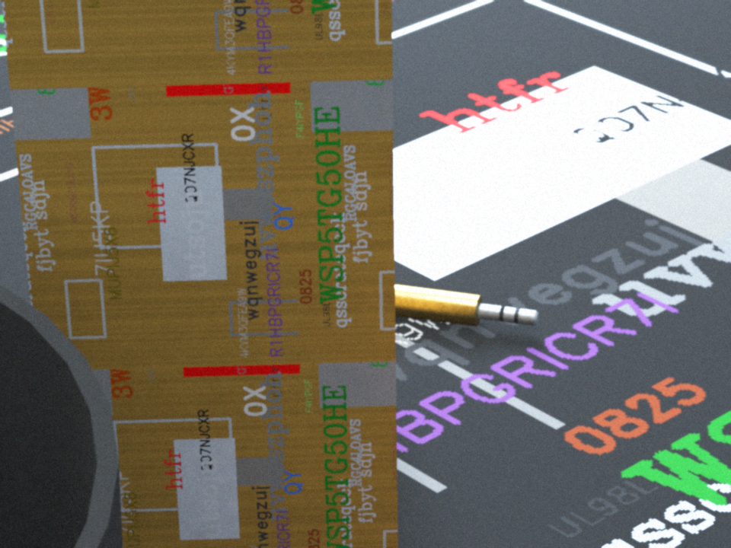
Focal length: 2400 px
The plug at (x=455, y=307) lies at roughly 55.2 cm from the camera.
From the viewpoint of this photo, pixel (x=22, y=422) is 38.2 cm away.
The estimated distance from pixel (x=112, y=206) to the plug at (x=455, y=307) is 15.7 cm.
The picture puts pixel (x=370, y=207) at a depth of 41.2 cm.
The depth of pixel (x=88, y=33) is 39.5 cm.
